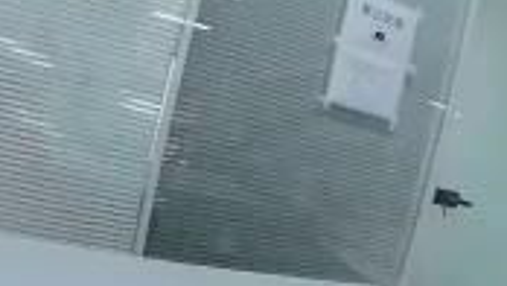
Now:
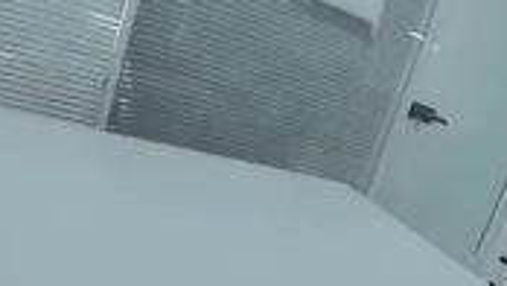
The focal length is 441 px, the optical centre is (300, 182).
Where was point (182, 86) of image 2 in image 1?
[212, 190]
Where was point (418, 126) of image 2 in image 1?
[444, 211]
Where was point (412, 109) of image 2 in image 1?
[436, 196]
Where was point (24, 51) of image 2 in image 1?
[64, 164]
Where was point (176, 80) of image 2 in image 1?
[207, 185]
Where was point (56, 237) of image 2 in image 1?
out of view
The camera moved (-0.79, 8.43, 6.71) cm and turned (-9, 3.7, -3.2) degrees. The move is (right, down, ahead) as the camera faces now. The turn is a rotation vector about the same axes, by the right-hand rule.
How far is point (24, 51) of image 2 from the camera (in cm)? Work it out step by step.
Match in image 1: (64, 164)
Lens distortion: too large to triangulate
Depth ~ 111.6 cm
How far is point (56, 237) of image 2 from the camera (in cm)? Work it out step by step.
Match in image 1: out of view, so can't triangulate
Depth ~ 41.4 cm
